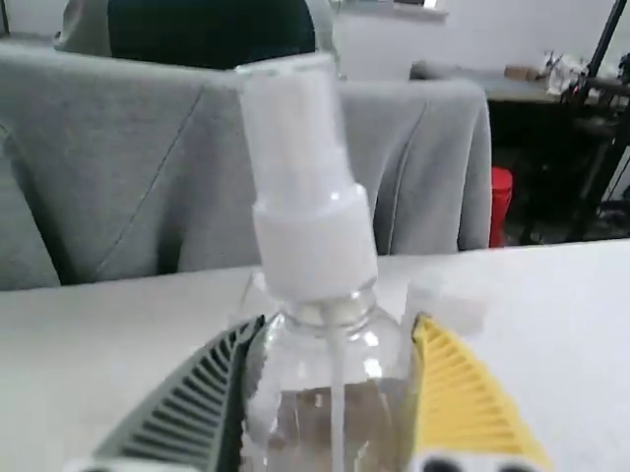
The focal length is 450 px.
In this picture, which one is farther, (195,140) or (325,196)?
(195,140)

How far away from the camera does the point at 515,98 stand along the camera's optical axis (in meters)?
1.267

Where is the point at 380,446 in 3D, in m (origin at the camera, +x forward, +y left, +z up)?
(0.132, -0.022, -0.064)

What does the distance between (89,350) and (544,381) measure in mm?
333

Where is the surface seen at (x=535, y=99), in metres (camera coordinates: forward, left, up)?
(1.282, -0.656, 0.377)

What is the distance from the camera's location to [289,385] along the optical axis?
0.132 meters

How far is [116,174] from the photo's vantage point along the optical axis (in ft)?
1.154

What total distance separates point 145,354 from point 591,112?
1.375 metres

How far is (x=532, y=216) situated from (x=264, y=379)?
1.550 m

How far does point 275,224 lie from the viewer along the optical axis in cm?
11.5

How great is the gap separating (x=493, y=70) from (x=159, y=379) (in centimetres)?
159.3

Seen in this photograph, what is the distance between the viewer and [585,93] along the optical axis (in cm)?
123.0

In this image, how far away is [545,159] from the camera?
138.9cm

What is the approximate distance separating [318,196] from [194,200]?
0.912 ft

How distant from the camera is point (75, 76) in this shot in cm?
31.6

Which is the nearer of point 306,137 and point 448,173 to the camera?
point 306,137

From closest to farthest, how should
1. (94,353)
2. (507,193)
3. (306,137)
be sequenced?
(306,137) < (94,353) < (507,193)

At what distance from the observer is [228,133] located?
0.348m

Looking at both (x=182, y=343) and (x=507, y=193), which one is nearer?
(x=182, y=343)

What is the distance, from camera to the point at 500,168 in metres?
1.410

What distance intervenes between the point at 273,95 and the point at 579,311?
0.412 m

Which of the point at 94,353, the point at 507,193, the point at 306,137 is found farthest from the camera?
the point at 507,193

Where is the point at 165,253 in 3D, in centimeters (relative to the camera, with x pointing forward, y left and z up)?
(39.4, 12.4, -1.9)
